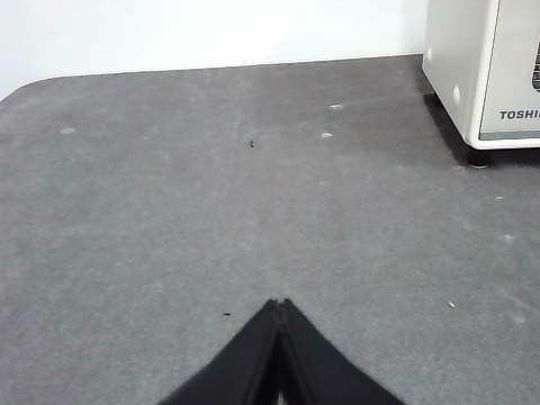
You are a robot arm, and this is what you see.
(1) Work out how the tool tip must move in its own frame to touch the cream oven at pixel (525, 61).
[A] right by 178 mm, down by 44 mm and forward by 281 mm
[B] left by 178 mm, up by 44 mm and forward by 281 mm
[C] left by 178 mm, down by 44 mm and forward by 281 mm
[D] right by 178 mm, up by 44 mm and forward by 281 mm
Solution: D
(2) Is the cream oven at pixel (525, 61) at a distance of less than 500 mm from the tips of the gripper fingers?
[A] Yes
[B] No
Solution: A
